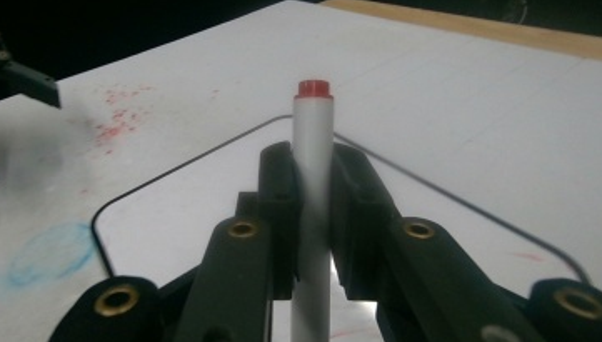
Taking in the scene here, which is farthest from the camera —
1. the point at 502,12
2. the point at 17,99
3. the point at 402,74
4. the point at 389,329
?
the point at 502,12

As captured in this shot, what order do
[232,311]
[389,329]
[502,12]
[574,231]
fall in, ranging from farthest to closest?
[502,12] → [574,231] → [389,329] → [232,311]

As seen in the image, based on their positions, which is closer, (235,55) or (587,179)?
(587,179)

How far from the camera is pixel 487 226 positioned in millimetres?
182

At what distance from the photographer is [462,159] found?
0.732 ft

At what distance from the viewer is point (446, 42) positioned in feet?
1.184

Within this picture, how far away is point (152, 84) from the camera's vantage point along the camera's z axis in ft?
1.207

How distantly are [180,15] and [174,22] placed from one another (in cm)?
2.2

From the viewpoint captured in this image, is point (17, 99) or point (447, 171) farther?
point (17, 99)

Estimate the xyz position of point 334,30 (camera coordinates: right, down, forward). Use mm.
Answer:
(39, -165, 424)

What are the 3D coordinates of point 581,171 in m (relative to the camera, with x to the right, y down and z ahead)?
(0.152, 0.000, 0.206)

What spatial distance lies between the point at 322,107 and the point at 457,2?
161.7 centimetres

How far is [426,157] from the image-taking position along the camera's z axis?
22.8cm

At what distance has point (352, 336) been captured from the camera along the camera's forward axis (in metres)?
0.146

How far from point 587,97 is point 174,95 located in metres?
0.329

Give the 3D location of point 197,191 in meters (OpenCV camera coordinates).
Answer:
(-0.064, 0.012, 0.223)

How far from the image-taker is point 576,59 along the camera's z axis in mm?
304

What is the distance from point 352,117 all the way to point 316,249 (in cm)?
19.2

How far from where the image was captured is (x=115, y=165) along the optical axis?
259 millimetres

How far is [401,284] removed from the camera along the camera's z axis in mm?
65

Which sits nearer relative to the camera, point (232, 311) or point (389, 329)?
point (232, 311)

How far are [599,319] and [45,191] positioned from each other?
29.3 centimetres

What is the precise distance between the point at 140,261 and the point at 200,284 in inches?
5.79
